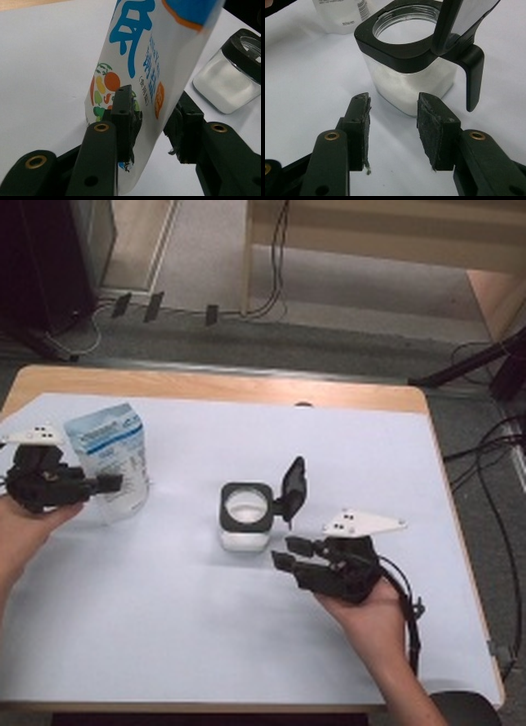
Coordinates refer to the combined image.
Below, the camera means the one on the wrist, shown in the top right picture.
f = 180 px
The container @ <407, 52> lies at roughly 4.8 inches from the camera.
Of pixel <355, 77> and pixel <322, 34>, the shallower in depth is pixel <355, 77>.
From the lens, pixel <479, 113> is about 7.0 inches away.
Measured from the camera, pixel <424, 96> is 4.0 inches away.
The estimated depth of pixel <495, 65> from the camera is 8.2 inches.
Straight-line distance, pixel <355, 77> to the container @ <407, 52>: 5.0 inches.
